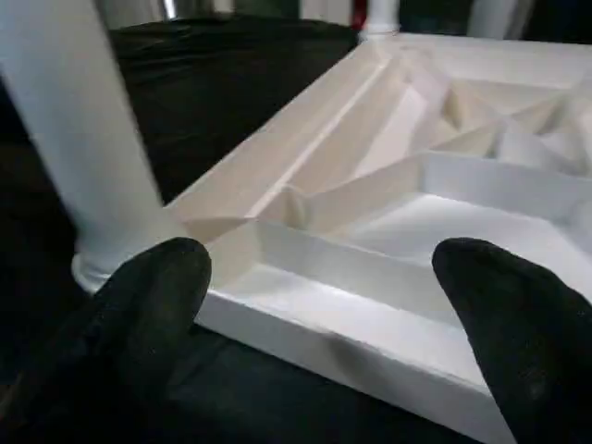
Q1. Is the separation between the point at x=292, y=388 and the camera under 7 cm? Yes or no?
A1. No

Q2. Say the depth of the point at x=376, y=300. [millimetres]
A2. About 184 mm

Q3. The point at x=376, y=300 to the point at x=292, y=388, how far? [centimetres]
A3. About 5.9 cm

